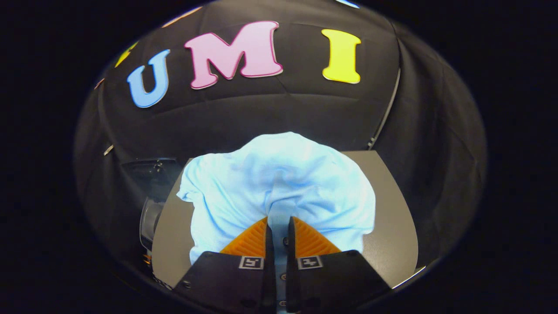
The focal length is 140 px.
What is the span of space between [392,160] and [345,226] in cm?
64.9

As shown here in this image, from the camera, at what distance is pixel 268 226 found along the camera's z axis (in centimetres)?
12.1

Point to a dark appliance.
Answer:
[150,192]

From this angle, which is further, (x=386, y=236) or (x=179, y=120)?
(x=179, y=120)

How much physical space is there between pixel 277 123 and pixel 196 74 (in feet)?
1.31

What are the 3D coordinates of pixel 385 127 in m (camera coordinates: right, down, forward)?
(0.504, -0.201, 0.552)

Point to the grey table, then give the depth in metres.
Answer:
[388,218], 0.138 metres

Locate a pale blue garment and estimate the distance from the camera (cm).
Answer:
[279, 183], 17.5 cm

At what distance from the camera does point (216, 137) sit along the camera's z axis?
0.56 metres

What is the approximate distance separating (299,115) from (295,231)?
0.50 meters

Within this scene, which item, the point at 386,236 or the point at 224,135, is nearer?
the point at 386,236

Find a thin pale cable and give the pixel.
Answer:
(388, 110)

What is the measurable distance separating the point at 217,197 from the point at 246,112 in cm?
42.0

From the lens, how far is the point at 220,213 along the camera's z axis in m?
0.16

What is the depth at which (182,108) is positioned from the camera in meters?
0.44

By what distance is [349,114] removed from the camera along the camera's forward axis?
0.52 metres

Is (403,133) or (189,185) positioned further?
(403,133)

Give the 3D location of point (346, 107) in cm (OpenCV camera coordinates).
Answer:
(26.0, -25.7, 50.0)

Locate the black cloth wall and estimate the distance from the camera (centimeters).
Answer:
(270, 117), 52.0 centimeters

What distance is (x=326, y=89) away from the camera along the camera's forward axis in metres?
0.44

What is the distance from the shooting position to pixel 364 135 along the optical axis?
0.62m

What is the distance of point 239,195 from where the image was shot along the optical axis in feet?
0.57
